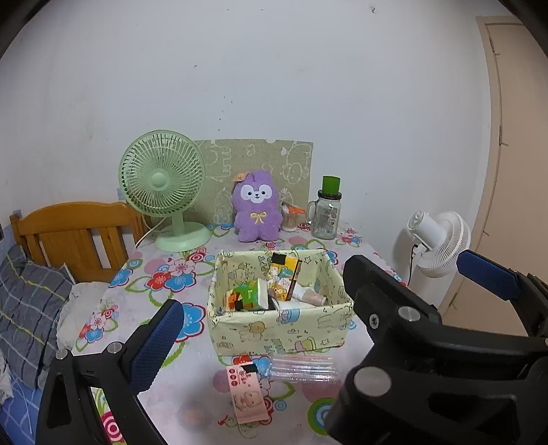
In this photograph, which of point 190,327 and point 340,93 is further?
point 340,93

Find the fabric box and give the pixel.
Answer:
(279, 332)

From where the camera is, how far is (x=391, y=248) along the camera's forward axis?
89.3 centimetres

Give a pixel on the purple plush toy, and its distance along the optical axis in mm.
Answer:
(258, 211), 613 mm

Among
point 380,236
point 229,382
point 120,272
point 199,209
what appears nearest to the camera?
point 229,382

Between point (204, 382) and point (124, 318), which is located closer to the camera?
point (204, 382)

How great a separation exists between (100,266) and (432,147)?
1.509m

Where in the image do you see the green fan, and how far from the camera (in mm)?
(163,182), 440 mm

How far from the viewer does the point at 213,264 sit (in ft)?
1.684

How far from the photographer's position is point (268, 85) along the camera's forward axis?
0.590 meters

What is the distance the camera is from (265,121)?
63.7 centimetres

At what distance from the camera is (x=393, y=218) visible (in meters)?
0.834

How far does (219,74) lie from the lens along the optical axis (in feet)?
1.811

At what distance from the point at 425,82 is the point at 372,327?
102.0 centimetres

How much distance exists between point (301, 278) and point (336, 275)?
9.5cm

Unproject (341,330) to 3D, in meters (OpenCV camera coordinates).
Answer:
(0.099, 0.155, 0.280)

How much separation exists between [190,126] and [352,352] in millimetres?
710

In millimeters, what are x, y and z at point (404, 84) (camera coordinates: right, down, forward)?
(499, -547, 613)

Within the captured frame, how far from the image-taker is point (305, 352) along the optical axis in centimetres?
29.1

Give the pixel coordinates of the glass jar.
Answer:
(327, 214)

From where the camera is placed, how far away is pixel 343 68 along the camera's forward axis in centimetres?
58.3
